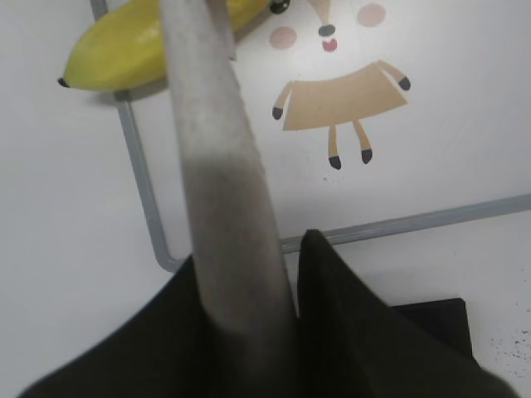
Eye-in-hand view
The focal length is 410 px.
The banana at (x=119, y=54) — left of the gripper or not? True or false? True
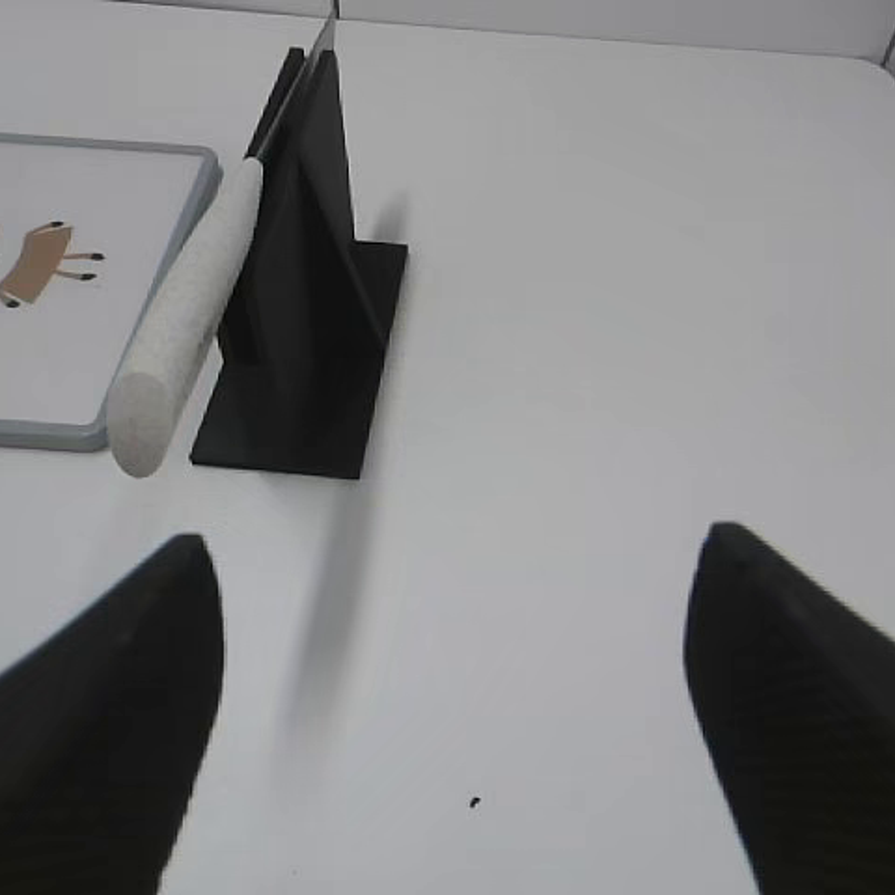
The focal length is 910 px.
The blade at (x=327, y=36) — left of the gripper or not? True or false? True
